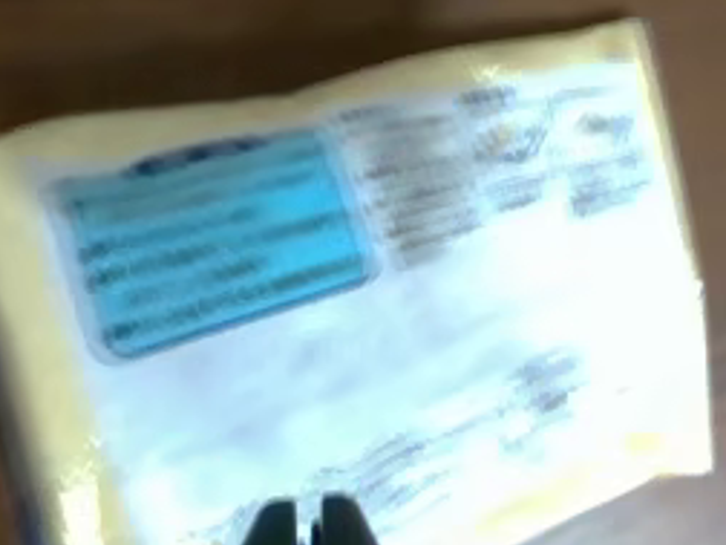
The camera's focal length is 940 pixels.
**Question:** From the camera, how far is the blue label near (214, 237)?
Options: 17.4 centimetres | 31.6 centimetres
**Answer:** 17.4 centimetres

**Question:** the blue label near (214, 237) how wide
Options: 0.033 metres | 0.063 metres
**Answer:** 0.033 metres

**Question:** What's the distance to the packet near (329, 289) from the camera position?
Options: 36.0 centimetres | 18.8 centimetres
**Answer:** 18.8 centimetres

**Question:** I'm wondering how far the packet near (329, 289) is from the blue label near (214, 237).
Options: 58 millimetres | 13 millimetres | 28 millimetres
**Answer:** 28 millimetres

